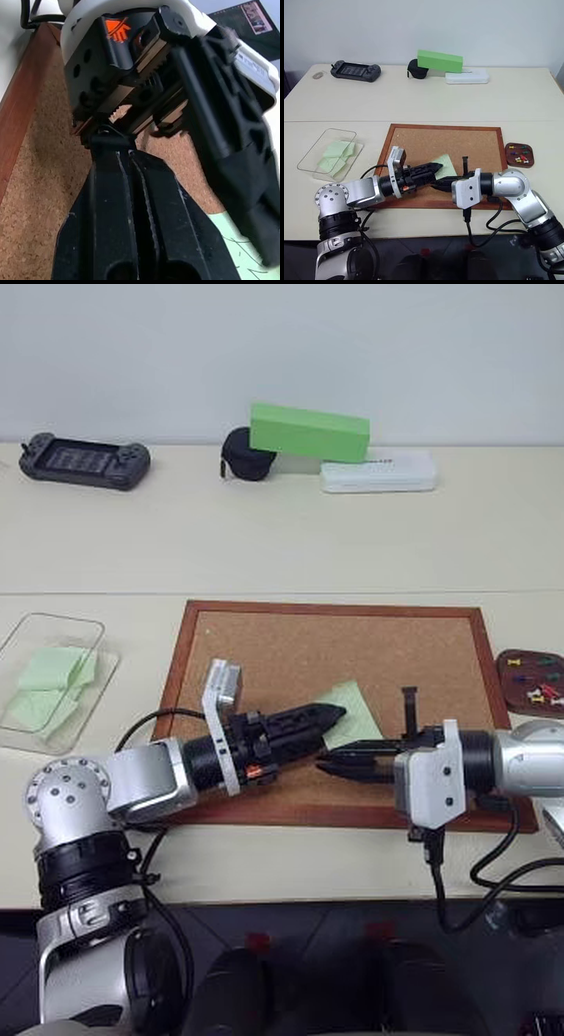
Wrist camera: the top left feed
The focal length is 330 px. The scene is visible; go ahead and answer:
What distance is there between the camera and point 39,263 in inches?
5.29

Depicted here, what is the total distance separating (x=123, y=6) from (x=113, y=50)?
2.5 centimetres

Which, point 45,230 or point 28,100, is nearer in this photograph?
point 45,230

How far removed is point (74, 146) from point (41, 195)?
0.143 feet

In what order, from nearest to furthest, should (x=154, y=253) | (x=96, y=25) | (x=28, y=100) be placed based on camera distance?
(x=154, y=253) < (x=96, y=25) < (x=28, y=100)

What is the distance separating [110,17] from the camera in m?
0.13

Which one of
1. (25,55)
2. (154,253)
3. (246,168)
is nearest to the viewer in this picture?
(154,253)

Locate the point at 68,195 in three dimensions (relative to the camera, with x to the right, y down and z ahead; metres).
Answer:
(-0.037, 0.029, 0.167)

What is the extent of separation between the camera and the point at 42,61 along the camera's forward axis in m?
0.21

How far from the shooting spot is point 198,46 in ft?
0.39

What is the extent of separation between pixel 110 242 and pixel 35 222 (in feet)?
0.31

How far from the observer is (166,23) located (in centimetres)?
11.2

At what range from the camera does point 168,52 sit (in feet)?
0.40

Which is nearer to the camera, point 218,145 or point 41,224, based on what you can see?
point 218,145

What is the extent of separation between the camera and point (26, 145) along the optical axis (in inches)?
6.44

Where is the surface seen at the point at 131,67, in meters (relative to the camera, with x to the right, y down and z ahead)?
(-0.003, -0.026, 0.120)

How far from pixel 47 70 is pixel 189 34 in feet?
0.39

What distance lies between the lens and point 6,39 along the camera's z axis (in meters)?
0.21

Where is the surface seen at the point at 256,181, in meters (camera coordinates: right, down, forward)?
(0.031, 0.011, 0.096)

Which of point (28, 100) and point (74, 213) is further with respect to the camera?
point (28, 100)

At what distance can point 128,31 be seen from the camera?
13.0 cm

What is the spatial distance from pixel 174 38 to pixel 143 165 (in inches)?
2.12
